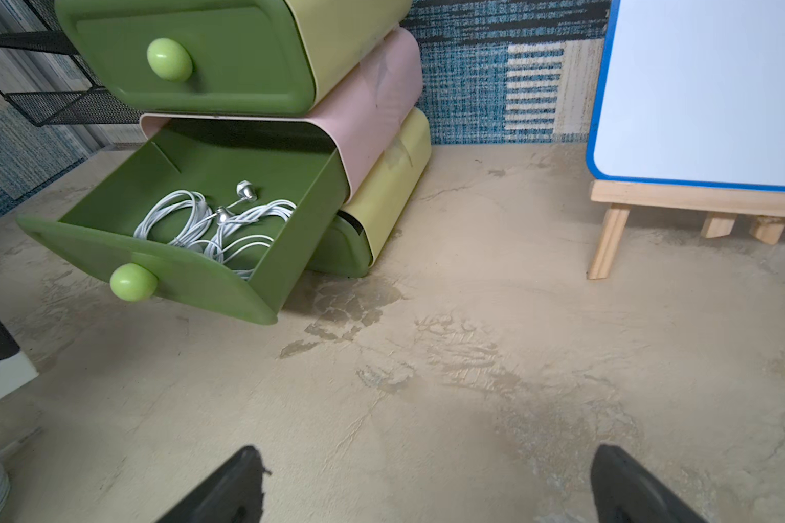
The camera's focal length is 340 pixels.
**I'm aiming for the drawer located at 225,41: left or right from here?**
Left

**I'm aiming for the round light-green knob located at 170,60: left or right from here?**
Left

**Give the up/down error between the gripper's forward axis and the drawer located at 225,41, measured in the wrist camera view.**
Up by 113 mm

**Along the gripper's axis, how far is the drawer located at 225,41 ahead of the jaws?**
Around 196 mm

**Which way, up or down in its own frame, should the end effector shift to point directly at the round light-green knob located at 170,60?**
Up

